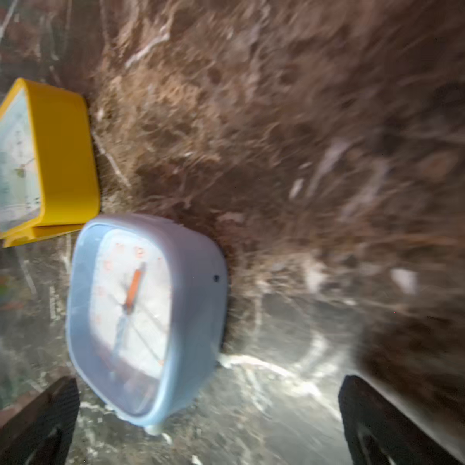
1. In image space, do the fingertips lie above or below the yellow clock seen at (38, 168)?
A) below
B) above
A)
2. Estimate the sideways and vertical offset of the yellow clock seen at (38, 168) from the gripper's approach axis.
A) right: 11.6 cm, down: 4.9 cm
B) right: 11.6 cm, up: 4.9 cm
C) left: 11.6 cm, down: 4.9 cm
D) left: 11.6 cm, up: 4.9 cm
D)
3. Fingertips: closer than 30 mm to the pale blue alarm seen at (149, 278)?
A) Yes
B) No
B)
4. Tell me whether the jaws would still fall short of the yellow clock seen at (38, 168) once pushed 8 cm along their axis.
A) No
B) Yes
B)
